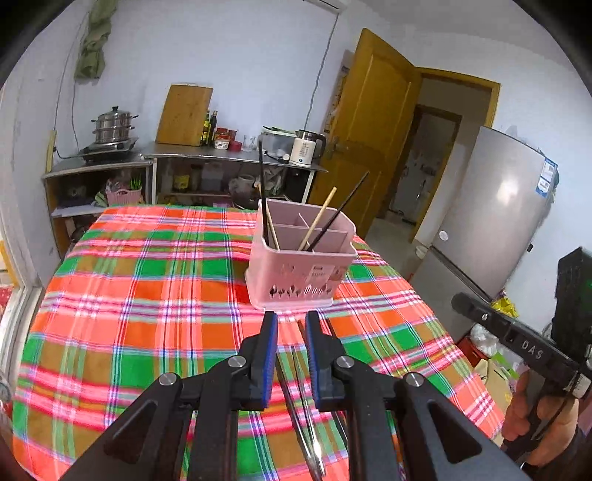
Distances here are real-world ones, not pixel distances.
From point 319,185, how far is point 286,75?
950mm

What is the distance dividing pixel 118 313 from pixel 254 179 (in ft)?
5.191

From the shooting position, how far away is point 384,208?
341.0 centimetres

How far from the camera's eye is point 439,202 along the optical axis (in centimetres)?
251.4

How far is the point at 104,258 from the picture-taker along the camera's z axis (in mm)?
311

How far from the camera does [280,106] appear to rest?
4.885ft

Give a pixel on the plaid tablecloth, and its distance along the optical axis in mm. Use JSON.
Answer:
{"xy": [148, 296], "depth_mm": 289}

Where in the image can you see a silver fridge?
(492, 222)

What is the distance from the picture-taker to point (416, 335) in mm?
366

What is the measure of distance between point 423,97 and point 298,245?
3.611m

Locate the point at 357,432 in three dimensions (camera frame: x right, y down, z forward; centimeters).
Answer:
(1.8, 4.8, 4.7)

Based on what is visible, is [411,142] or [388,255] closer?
[388,255]

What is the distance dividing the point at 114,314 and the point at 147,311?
0.180 feet

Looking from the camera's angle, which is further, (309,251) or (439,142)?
(439,142)

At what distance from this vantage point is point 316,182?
5.422 feet

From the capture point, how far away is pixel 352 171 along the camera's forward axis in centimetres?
173.7

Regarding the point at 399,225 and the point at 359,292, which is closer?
the point at 359,292

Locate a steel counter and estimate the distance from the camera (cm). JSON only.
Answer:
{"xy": [229, 155], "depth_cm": 122.6}

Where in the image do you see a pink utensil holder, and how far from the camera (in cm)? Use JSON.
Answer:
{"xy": [302, 255], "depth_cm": 30.5}

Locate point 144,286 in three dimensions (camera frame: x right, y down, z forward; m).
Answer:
(-0.234, 0.044, 0.301)

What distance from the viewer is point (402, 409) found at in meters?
0.057
